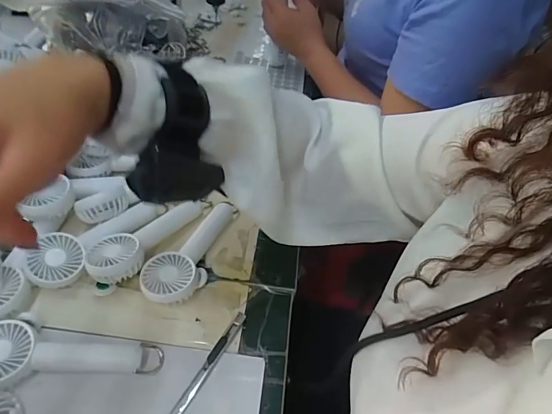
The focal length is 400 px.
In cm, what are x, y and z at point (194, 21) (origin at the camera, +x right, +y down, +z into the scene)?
(-16.3, -37.3, 80.0)

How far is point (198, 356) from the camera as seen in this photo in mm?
399

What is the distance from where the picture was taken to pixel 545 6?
0.464 m

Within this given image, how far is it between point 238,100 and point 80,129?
0.359ft

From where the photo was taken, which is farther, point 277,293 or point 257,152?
point 277,293

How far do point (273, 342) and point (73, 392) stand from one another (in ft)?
0.637

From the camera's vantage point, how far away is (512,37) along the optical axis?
462 millimetres

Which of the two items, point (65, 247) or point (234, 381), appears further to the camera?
point (65, 247)

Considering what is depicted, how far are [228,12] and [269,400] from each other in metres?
0.772

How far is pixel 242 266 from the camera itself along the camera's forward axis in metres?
0.468

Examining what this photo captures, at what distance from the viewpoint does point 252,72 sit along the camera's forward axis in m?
0.284

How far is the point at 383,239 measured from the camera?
37.2 cm

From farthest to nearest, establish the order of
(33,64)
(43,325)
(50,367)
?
(43,325) > (50,367) > (33,64)

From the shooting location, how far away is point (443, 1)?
1.507 ft

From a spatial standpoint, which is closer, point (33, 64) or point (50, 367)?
point (33, 64)

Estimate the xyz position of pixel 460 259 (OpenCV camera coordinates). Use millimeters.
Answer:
(111, 31, 235)

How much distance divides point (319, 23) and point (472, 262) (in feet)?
1.728

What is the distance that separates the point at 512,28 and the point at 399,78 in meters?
0.135

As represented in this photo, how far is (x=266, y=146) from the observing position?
31.4cm

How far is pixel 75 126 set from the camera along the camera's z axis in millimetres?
217

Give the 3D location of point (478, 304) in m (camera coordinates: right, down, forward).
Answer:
(0.110, 0.053, 0.214)

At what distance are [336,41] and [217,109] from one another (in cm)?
90.8

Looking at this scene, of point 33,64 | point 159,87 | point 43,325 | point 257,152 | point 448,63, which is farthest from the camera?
point 448,63
